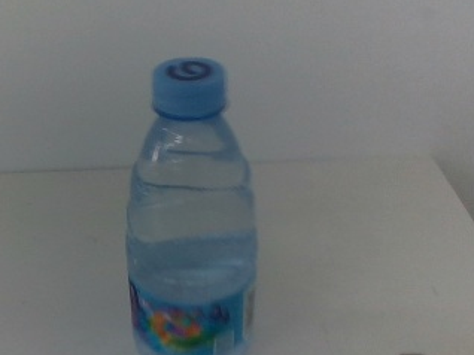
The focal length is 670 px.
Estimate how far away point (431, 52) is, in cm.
49.5
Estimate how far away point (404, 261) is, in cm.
44.6
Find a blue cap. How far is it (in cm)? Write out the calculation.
Pixel: (191, 76)
Edge pixels: (152, 88), (224, 88)
Size in pixels = 224 − 152 = 72 px
Real size ≈ 3.1 cm
Distance from the camera = focal length × real size ÷ size in pixels = 670 × 3.1 ÷ 72 = 28.8 cm
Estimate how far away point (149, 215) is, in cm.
31.2
